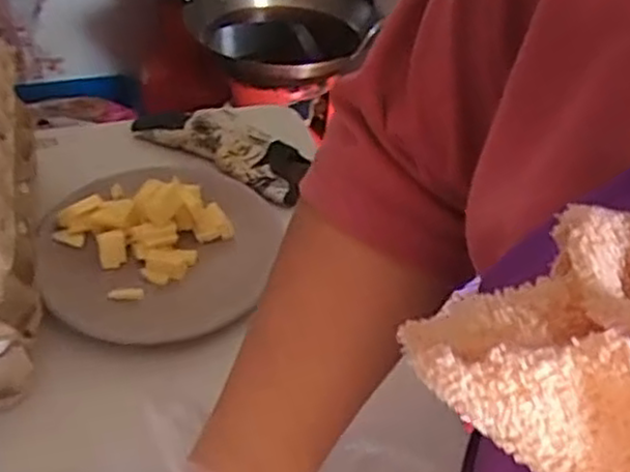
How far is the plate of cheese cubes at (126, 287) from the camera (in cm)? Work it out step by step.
Edge pixels: (35, 257), (275, 257)
True size ≈ 20.3 cm
Apparent size = 275 − 35 = 240 px
Focal length ≈ 750 px
Distance = focal length × true size ÷ apparent size = 750 × 20.3 ÷ 240 = 63.4 cm
